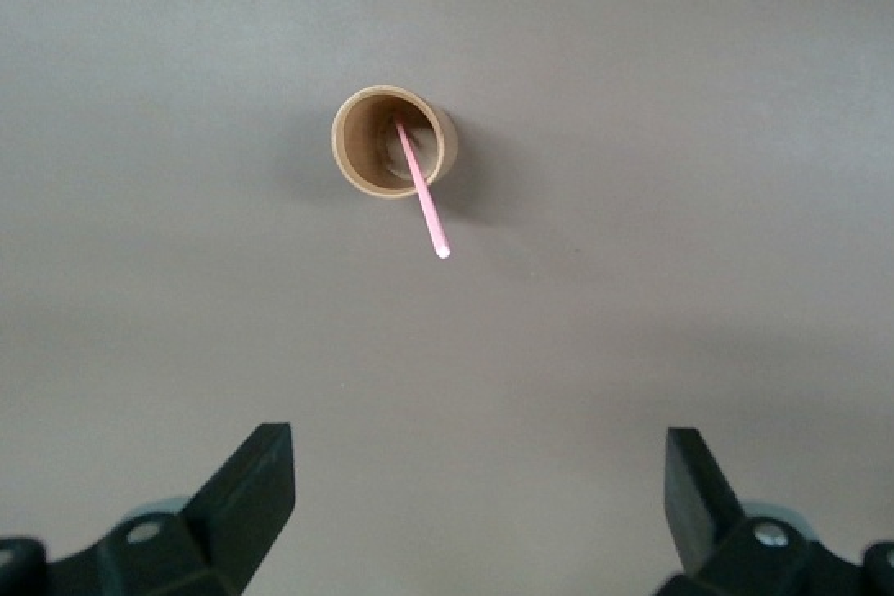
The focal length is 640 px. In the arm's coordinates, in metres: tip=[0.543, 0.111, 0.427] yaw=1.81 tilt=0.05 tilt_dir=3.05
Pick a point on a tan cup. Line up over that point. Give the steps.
Tan cup: pixel (365, 143)
Spot straight below the gripper: (505, 243)
Gap right in the picture ≈ -0.113 m
Gap up in the picture ≈ 0.092 m
Picture right, in the arm's axes = (cos(yaw), sin(yaw)) = (cos(1.81), sin(1.81)) = (-0.237, 0.972)
Picture up, in the arm's axes = (-sin(yaw), cos(yaw)) = (-0.972, -0.237)
Move = gap right × picture right + gap up × picture up = -0.113 × (-0.237, 0.972) + 0.092 × (-0.972, -0.237) = (-0.063, -0.132) m
Goal = tip + move = (0.543, 0.111) + (-0.063, -0.132) = (0.480, -0.021) m
Length of the move = √((-0.063)² + (-0.132)²) = 0.146 m
Already lined up (within 0.02 m)? 0.146 ≥ 0.02, so no
